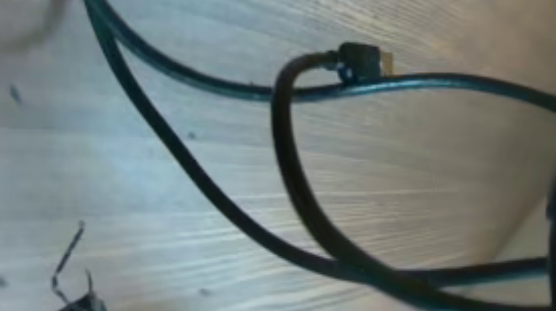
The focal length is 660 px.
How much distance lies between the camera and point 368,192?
1.651 feet

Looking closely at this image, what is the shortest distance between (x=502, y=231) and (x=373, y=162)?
1.483 feet

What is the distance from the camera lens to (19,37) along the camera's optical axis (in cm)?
23.6

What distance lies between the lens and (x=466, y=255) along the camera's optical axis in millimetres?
809

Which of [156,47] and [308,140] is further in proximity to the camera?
[308,140]

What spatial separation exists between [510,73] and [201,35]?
1.096ft

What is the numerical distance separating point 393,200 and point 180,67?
29.7 centimetres

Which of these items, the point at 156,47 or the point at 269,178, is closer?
the point at 156,47

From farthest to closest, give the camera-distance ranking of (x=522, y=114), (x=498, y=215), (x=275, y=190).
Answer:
1. (x=498, y=215)
2. (x=522, y=114)
3. (x=275, y=190)

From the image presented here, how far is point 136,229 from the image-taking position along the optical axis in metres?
0.350

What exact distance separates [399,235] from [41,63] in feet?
1.387

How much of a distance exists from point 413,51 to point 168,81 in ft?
0.586

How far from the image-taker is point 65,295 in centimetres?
35.2

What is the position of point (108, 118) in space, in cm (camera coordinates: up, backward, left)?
(1.6, -28.7, 7.0)

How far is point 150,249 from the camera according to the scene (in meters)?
0.371

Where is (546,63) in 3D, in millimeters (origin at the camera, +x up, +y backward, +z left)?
(84, -571, -246)

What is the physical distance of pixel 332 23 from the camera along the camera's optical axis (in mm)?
337

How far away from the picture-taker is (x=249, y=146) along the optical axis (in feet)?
1.195

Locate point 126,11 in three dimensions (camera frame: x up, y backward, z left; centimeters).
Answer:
(5.5, -25.5, 5.7)

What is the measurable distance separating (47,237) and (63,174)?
1.45 inches

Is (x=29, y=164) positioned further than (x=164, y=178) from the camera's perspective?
No

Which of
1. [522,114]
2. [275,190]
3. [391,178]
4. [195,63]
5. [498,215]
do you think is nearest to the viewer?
[195,63]

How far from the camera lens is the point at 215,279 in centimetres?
43.7
